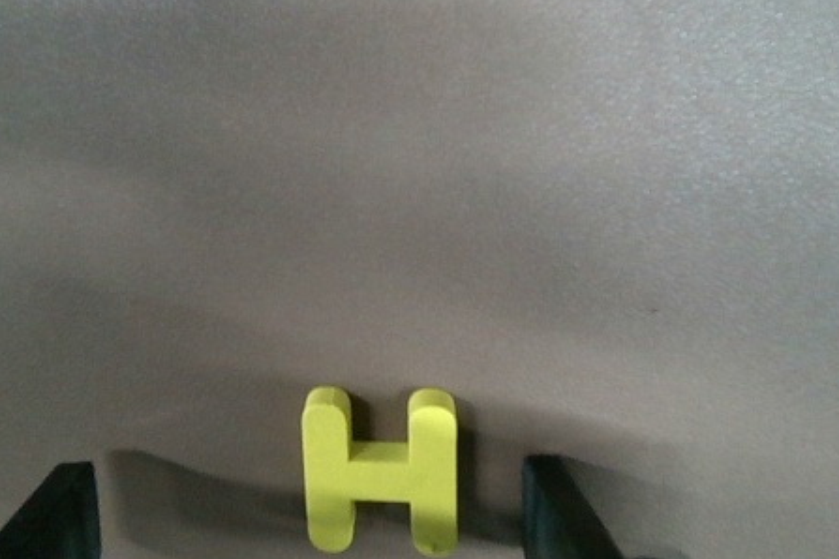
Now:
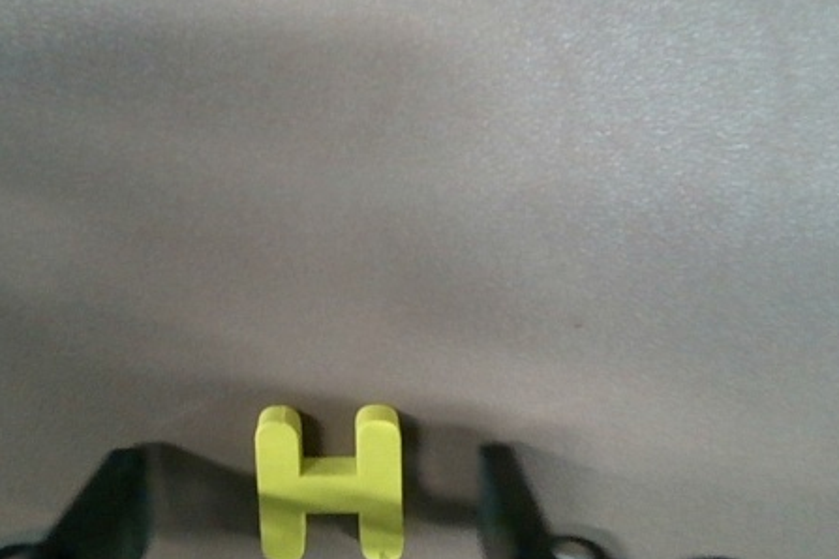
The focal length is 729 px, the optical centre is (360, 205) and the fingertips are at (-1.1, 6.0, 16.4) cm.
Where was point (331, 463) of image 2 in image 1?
[381, 449]
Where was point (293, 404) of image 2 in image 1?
[343, 385]
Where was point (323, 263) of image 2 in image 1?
[376, 237]
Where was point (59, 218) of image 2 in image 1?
[101, 186]
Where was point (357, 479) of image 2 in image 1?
[409, 467]
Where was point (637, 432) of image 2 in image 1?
[719, 431]
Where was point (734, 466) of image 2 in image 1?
[832, 474]
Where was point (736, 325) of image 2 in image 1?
[837, 314]
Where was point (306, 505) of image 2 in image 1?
[355, 491]
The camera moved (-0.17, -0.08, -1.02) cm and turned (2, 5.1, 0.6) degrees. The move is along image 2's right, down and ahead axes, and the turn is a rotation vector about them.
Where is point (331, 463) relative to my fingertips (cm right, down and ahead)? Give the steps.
In image 1: (381, 449)
Lens distortion: small
With the camera's turn undone = (381, 449) rotated by (-2, -5.1, -0.6) degrees = (319, 478)
Parallax in y = 478 − 463 = 15 px
Pixels from centre = 478 − 205 = 273 px
Depth = (focal length × move down − pixels from centre × move ahead) ÷ parallax = (729 × (-0.08) − 273 × (-1.02)) ÷ 15 = (-58.32 − (-278.46)) ÷ 15 = 220.14 ÷ 15 = 14.7 cm
Right of the camera = (x − centre x) × depth ÷ focal length = (331 − 360) × 14.7 ÷ 729 = -0.6 cm
Down from the camera = (y − centre y) × depth ÷ focal length = (463 − 205) × 14.7 ÷ 729 = 5.2 cm
From the fingertips = (right, down, depth) − fingertips = (-0.6, 5.2, 14.7) − (-1.1, 6.0, 16.4) = (0.5, -0.8, -1.7) cm
Would closing now pinch that exact spot? yes
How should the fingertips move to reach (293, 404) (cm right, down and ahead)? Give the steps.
In image 1: (343, 385)
Lens distortion: small
With the camera's turn undone = (343, 385) rotated by (-2, -5.1, -0.6) degrees = (279, 414)
Parallax in x = 279 − 293 = -14 px
Pixels from centre = 279 − 360 = -81 px
Depth = (focal length × move right − pixels from centre × move ahead) ÷ parallax = (729 × (-0.17) − (-81) × (-1.02)) ÷ (-14) = (-123.93 − 82.62) ÷ (-14) = -206.55 ÷ (-14) = 14.8 cm
Right of the camera = (x − centre x) × depth ÷ focal length = (293 − 360) × 14.8 ÷ 729 = -1.4 cm
Down from the camera = (y − centre y) × depth ÷ focal length = (404 − 205) × 14.8 ÷ 729 = 4.0 cm
From the fingertips = (right, down, depth) − fingertips = (-1.4, 4.0, 14.8) − (-1.1, 6.0, 16.4) = (-0.3, -2.0, -1.6) cm
Would closing now pinch that exact spot? no
